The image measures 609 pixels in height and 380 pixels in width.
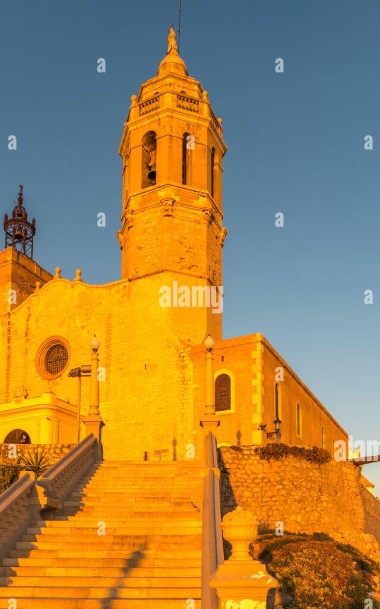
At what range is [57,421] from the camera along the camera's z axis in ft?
96.0

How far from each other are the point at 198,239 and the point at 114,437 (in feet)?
32.7

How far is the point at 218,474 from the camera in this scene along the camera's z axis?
51.5 ft

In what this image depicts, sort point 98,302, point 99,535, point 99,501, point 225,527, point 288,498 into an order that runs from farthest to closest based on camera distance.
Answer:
point 98,302, point 288,498, point 99,501, point 99,535, point 225,527

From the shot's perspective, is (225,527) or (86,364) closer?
(225,527)

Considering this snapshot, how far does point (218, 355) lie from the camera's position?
28.0m

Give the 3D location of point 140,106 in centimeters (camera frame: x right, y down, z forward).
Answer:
(-249, -995, 3430)

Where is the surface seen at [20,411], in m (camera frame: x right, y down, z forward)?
(-7.54, 4.74, 29.92)

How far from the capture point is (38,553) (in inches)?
486

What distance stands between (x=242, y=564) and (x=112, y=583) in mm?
4046

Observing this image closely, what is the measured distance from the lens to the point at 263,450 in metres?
21.1

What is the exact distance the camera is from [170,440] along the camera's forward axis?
1102 inches

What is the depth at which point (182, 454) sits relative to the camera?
1082 inches

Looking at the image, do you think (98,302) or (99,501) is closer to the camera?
(99,501)

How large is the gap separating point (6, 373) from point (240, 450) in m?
16.8

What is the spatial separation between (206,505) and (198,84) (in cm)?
2654

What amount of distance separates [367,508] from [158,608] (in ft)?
62.9

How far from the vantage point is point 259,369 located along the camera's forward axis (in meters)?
26.7

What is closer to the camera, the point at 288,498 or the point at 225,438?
the point at 288,498

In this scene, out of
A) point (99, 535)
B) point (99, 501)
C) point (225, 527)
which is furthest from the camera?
point (99, 501)

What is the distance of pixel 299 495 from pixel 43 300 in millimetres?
18304

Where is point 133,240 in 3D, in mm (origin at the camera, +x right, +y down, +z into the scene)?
(-2686, -3078, 32429)

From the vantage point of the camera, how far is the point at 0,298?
36800mm
